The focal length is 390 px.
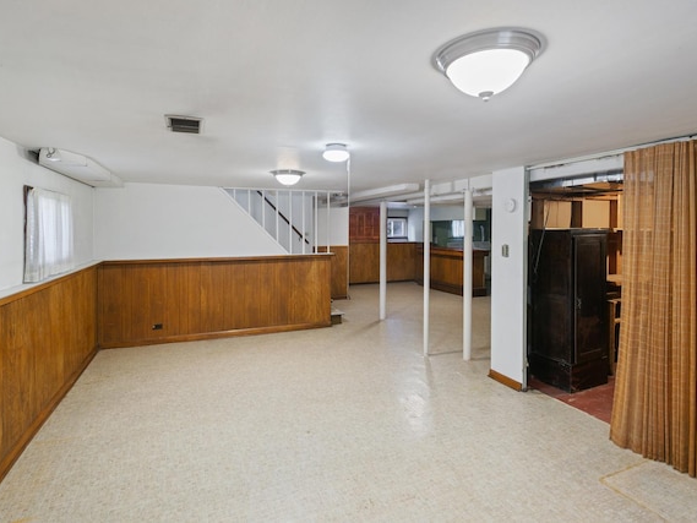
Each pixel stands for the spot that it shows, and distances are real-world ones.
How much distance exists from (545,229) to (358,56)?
3.08 metres

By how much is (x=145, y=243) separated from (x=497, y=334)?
4.62 metres

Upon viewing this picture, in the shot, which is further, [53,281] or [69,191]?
[69,191]

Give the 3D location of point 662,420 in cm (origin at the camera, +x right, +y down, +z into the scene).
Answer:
(201, 102, 244)

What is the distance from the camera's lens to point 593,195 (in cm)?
413

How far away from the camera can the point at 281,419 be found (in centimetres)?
305

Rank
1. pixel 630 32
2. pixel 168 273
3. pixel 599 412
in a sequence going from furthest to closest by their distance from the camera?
pixel 168 273 → pixel 599 412 → pixel 630 32

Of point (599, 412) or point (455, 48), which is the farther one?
point (599, 412)

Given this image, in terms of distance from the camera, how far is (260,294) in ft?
18.6

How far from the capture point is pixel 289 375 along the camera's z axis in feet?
13.1

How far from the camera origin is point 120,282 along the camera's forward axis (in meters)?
5.03

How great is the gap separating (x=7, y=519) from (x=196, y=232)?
13.1 ft

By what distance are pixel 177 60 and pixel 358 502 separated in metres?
2.26

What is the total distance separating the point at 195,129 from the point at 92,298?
3.41m

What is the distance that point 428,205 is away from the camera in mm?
4554

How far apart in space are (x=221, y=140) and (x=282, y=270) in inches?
127

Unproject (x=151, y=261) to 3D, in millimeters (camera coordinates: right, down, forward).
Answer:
(-2590, 0, 5125)

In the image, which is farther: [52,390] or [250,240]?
[250,240]

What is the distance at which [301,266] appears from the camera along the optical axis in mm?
5932

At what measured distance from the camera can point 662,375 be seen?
7.97 ft

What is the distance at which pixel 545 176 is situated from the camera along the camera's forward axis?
3.37 meters

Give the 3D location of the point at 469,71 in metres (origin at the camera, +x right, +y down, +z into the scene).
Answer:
(0.41, -0.65, 1.31)

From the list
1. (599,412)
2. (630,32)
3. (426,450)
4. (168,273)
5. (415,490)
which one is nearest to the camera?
(630,32)
